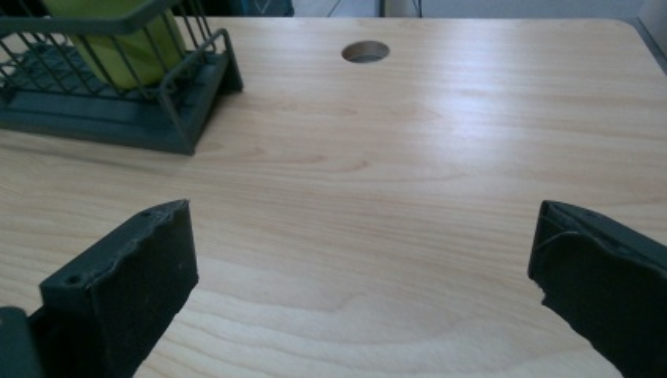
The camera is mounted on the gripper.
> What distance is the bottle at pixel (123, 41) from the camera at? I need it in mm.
220
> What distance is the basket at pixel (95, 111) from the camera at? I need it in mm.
290
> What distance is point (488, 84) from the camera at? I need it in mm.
288
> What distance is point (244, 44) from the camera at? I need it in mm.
392
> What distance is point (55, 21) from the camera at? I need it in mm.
206
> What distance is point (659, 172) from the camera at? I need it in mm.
208
